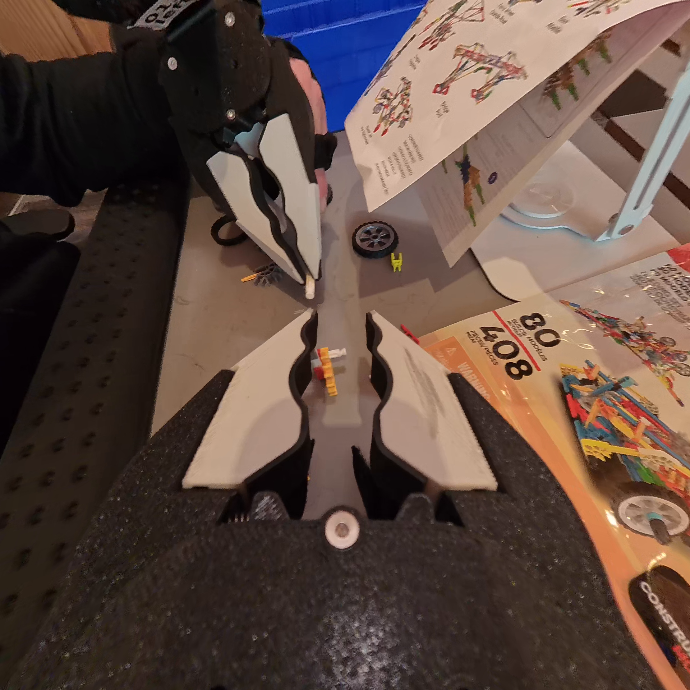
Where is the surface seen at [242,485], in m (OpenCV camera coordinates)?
(-0.022, 0.030, 0.062)

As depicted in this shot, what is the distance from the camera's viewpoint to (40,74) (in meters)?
0.28

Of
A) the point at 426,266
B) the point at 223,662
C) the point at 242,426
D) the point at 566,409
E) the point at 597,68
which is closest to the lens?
the point at 223,662

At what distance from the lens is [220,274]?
0.29 m

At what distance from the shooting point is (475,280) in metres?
0.26

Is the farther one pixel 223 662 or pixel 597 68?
pixel 597 68

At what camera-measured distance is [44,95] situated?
10.96 inches

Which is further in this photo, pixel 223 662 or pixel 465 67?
pixel 465 67

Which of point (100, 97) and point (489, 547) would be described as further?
point (100, 97)

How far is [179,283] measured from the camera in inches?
11.54

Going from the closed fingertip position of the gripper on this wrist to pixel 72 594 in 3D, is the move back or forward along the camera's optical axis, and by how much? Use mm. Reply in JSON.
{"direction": "back", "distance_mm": 106}

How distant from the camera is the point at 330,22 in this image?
1.454 ft

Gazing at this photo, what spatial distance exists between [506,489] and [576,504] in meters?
0.15

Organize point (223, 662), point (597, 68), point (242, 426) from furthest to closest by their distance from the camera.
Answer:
1. point (597, 68)
2. point (242, 426)
3. point (223, 662)

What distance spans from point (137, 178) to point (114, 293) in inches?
7.03

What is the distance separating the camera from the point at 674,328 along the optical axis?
21.7 centimetres

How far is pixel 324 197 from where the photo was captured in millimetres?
225

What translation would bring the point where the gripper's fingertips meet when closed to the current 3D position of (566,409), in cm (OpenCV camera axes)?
(14.9, 5.8, 4.2)

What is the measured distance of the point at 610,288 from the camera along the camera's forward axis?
9.42 inches

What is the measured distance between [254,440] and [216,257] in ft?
0.94

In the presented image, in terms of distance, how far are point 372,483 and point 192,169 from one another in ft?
0.81

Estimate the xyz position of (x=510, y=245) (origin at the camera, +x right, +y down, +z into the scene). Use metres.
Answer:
(0.156, -0.094, 0.273)

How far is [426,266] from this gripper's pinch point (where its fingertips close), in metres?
0.16

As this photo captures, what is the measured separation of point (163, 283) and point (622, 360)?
38.8 centimetres

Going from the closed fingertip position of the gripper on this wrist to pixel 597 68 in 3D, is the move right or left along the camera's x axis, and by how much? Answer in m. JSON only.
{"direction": "right", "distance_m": 0.115}

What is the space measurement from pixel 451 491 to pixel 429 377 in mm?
37

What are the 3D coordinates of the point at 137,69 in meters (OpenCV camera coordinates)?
(-0.193, -0.256, 0.268)
